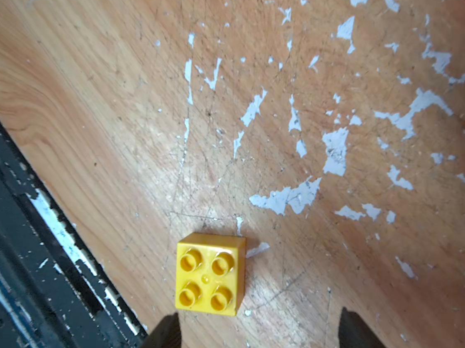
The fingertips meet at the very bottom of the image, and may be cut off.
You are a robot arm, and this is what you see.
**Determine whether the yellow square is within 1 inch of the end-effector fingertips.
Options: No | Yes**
No

